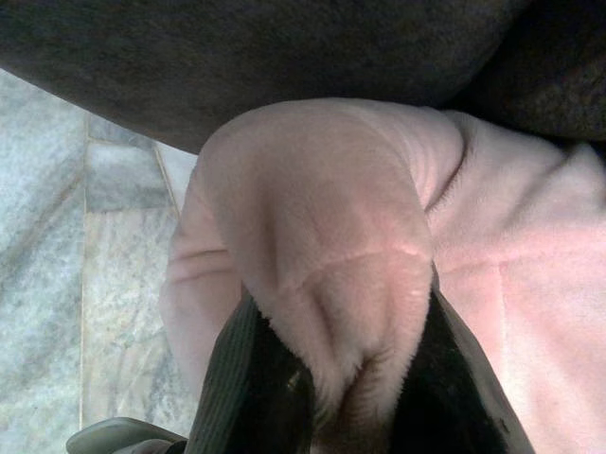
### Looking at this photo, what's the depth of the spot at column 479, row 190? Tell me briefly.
Roughly 0.115 m from the viewpoint.

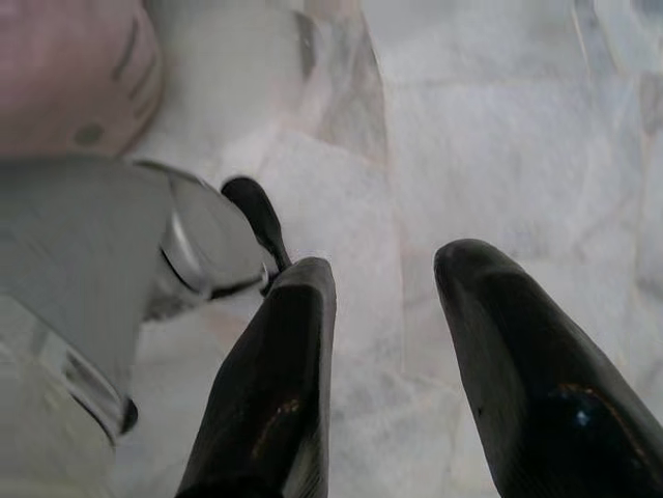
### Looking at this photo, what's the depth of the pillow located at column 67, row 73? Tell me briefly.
Roughly 0.404 m from the viewpoint.

